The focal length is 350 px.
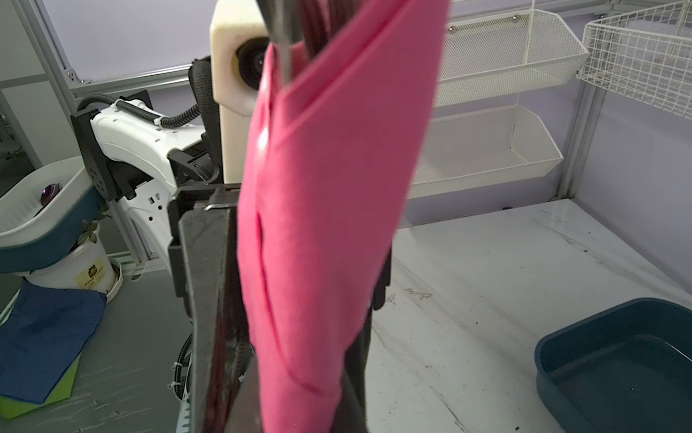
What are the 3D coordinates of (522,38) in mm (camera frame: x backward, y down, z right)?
(-667, -309, 318)

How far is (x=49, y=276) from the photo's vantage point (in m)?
0.60

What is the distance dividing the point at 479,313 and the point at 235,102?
630mm

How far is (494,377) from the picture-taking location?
1.897ft

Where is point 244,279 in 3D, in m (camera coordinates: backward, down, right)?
(-0.070, 0.012, -0.021)

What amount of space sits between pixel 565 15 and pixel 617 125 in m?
0.24

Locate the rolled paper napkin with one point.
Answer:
[328, 193]

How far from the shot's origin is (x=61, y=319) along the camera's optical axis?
629 millimetres

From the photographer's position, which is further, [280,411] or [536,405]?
[536,405]

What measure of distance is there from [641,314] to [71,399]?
88.9cm

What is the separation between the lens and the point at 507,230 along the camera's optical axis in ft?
2.67

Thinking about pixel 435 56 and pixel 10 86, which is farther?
pixel 10 86

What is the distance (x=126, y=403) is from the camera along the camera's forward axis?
54.7 centimetres

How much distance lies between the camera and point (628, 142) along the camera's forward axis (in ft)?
2.48

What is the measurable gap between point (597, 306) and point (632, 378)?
0.12 m

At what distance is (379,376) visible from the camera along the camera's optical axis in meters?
0.58

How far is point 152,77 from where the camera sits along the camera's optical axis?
22.47 inches

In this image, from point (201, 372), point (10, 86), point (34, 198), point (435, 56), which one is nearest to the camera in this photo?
point (435, 56)
